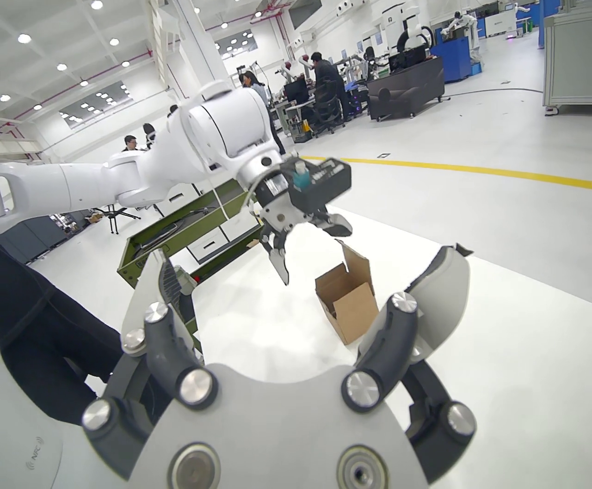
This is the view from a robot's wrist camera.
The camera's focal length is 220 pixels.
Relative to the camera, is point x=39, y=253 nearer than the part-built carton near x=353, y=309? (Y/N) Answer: N
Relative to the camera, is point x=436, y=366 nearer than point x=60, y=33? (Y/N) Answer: Y
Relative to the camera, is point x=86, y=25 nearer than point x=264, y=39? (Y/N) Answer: Y
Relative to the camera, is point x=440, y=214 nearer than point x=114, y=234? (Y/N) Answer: Y
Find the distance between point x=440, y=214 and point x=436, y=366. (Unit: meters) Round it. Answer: 1.4 meters
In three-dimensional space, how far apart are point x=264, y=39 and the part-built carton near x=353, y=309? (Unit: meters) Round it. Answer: 7.7 meters
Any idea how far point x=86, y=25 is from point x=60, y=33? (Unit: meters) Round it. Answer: 0.5 meters
